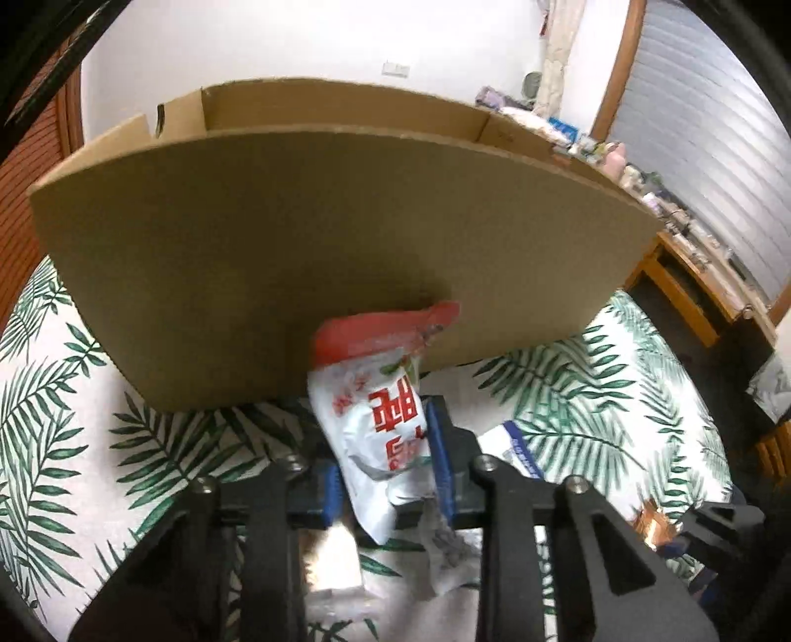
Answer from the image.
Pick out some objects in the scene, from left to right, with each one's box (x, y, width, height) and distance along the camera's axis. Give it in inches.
cardboard box: [31, 79, 629, 331], 2.6 in
white and blue packet: [388, 421, 157, 174], 3.7 in
clear plastic packet: [418, 498, 65, 98], 3.7 in
pink bottle: [602, 143, 24, 39], 43.5 in

